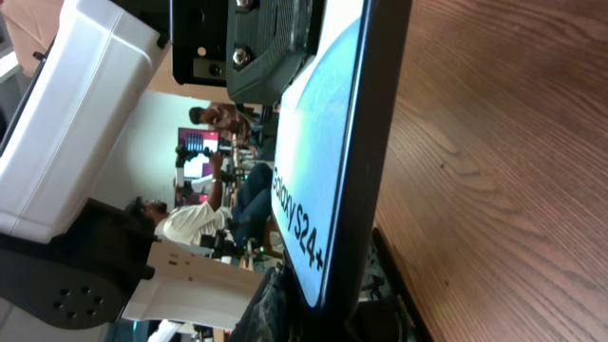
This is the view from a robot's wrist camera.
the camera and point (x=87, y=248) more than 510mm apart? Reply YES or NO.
NO

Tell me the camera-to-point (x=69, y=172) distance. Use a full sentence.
Along the camera's viewing axis, point (x=69, y=172) is 219mm out.

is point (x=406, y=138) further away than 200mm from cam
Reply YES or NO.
YES

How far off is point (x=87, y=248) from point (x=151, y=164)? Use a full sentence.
In the real scene, point (x=151, y=164) and point (x=87, y=248) are separated by 4283mm, point to point.

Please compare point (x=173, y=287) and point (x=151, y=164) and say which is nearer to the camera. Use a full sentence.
In the comparison between point (x=173, y=287) and point (x=151, y=164), the closer to the camera is point (x=173, y=287).

